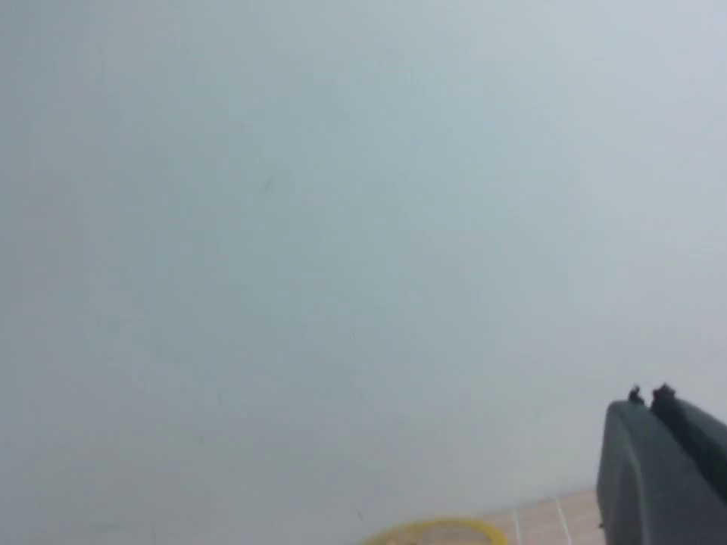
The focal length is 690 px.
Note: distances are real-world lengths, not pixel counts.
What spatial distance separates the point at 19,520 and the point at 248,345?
37.0 centimetres

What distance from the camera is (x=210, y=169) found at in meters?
0.68

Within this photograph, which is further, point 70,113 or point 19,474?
point 19,474

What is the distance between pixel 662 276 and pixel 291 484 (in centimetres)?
45.6

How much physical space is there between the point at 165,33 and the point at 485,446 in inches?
20.72

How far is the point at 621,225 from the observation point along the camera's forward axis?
26.05 inches

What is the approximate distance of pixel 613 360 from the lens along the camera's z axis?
70.2 centimetres

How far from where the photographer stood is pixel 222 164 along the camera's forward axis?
672 mm

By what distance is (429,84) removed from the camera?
63.8 cm

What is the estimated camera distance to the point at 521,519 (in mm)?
748

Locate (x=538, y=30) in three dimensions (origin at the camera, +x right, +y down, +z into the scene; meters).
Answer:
(0.157, -0.217, 0.620)

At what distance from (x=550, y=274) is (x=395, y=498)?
308 millimetres

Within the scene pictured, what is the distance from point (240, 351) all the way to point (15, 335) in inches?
9.49

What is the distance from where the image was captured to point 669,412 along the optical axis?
0.10m

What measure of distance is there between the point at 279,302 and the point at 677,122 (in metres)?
0.42

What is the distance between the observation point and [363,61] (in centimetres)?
63.7

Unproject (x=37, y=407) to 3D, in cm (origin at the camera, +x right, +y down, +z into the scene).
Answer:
(-36.0, 15.0, 76.8)

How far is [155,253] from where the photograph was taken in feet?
2.31

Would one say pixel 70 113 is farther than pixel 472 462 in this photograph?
No

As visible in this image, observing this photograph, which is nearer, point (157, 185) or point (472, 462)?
point (157, 185)

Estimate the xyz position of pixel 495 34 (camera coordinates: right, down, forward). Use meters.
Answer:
(0.119, -0.215, 0.623)
